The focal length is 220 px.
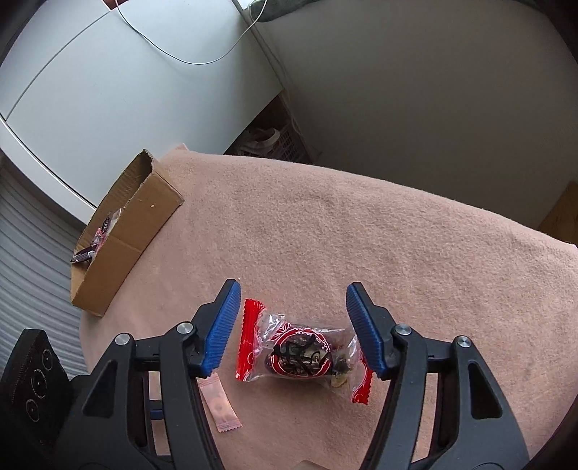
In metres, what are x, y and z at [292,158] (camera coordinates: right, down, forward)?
(0.006, -0.268, 0.829)

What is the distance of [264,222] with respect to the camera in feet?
0.637

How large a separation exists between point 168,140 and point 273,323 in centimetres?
47.9

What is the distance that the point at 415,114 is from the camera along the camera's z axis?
453mm

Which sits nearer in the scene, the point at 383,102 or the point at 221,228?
the point at 221,228

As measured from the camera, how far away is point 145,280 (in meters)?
0.232

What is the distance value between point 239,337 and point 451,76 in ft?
1.924

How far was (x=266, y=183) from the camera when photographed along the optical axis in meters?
0.218

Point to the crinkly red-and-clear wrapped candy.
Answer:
[302, 356]

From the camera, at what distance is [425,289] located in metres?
0.116

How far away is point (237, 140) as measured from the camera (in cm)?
68.5

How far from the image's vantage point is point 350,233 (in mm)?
156

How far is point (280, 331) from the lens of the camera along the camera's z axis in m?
0.117

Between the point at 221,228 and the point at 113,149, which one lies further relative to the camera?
the point at 113,149

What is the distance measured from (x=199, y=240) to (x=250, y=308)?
0.117 m

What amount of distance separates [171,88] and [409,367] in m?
0.575

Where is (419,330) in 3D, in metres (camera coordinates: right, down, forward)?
(0.076, 0.060, 0.106)

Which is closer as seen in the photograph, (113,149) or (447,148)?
(113,149)
